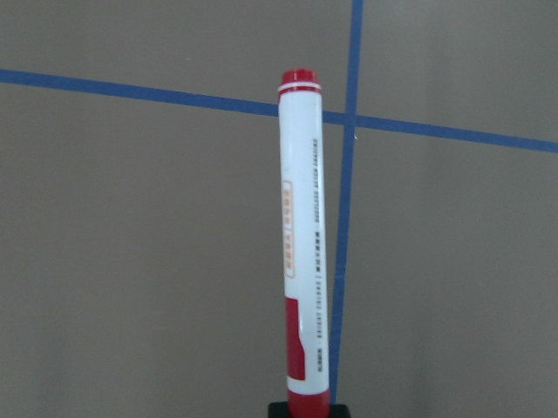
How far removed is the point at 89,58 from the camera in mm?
309

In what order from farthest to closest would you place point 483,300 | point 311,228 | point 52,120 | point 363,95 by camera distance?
point 483,300, point 363,95, point 52,120, point 311,228

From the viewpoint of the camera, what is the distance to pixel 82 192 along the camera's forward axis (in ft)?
1.021

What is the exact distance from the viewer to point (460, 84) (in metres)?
0.372

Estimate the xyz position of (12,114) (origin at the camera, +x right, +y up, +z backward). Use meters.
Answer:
(-0.198, 0.072, -0.300)

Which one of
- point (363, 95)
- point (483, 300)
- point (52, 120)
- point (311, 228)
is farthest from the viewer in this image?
point (483, 300)

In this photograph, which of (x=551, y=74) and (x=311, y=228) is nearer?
(x=311, y=228)

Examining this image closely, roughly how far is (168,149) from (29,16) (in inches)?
5.48

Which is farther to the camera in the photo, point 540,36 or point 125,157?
point 540,36

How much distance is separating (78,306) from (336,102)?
268mm

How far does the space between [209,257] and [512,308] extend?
0.964 ft

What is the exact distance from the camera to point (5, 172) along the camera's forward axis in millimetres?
300

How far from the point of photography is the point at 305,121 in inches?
5.38

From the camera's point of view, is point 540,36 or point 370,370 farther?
point 540,36

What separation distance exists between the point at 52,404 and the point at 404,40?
41.9 cm

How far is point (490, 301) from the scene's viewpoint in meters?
0.385

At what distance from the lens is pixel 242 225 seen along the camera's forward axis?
33.6cm

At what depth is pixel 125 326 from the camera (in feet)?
1.051

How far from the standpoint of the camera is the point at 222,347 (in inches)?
13.24

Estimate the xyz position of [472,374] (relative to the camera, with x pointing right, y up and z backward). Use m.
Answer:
(0.184, -0.156, -0.384)

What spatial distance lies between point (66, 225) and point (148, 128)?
98mm

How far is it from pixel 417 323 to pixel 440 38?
26.1 cm

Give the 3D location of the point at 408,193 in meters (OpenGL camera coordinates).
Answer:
(0.117, 0.015, -0.365)
